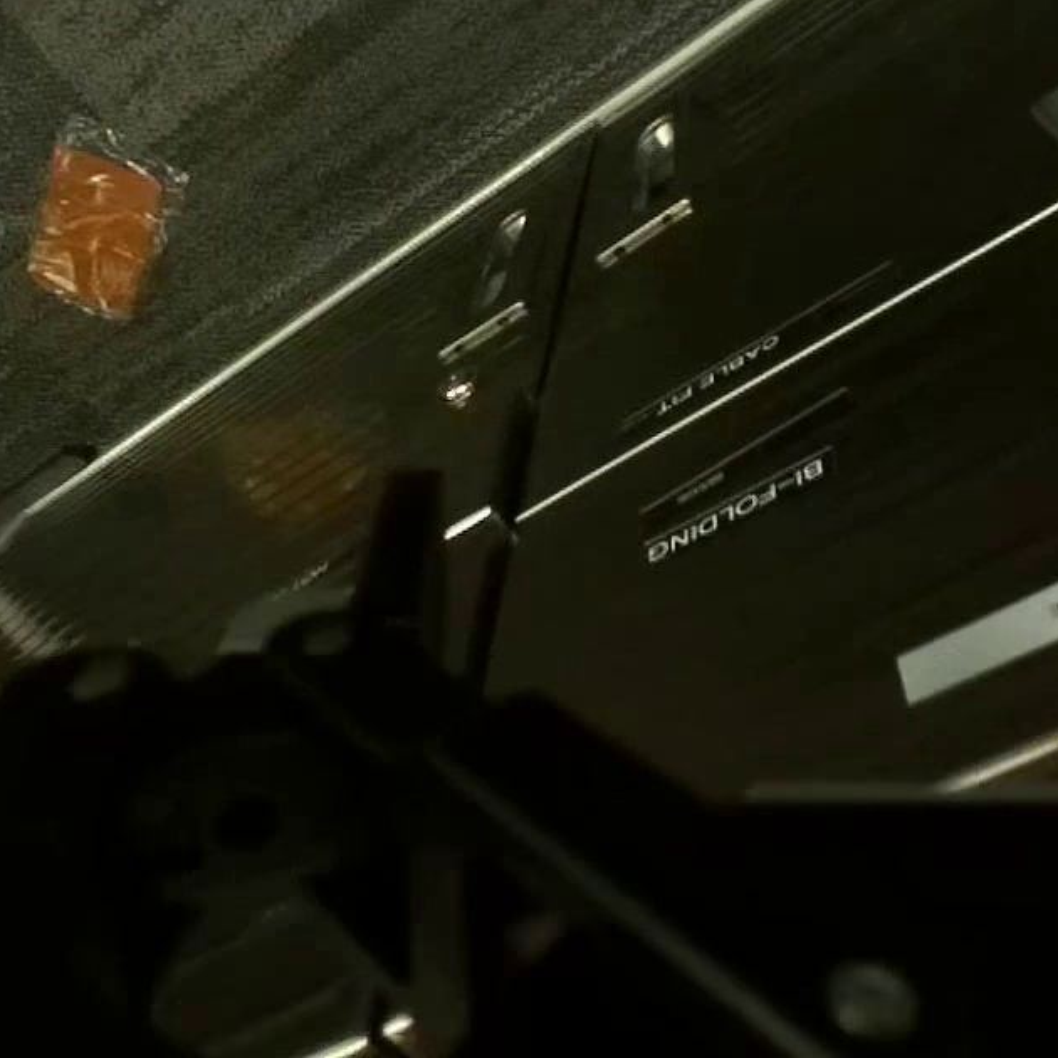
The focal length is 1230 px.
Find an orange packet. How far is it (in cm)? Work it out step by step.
Location: (101, 227)
Endpoints: (39, 200), (167, 240)
Size in the image = √((167 − 39)² + (240 − 200)²) = 134 px
Physical size ≈ 12.1 cm
Depth = focal length × physical size ÷ size in the image = 1230 × 12.1 ÷ 134 = 111.1 cm
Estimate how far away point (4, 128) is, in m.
1.095
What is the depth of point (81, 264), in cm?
114.8
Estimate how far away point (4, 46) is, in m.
1.062
